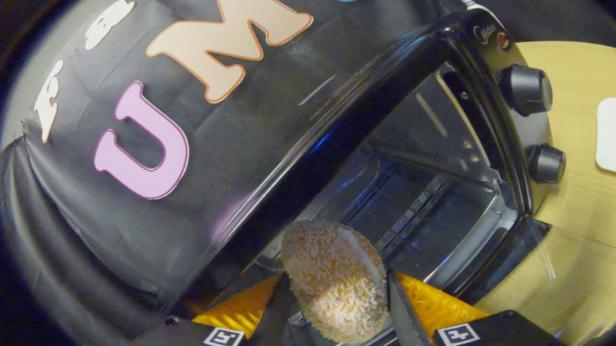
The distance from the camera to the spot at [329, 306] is 10.2 cm.
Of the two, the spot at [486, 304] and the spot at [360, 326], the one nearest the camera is the spot at [360, 326].
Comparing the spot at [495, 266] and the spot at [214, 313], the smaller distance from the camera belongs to the spot at [214, 313].
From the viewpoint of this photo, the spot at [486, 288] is 11.6 cm away.
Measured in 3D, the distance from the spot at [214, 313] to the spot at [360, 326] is 7.6 cm.
